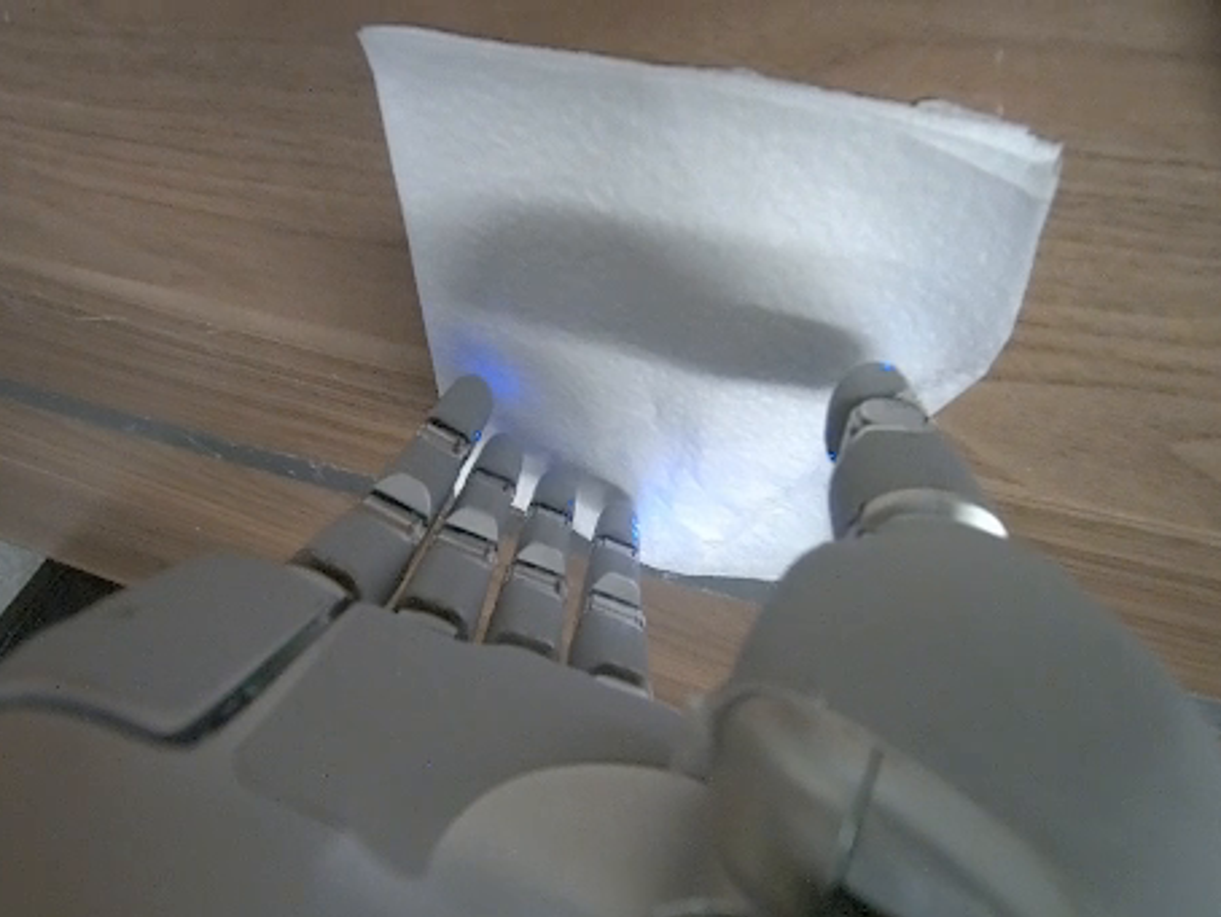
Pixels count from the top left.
Depth check: which is nearer the camera, the counter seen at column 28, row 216 or the tissue?

The tissue.

Quick check: the tissue wider than 310 millimetres? Yes or no?

No.

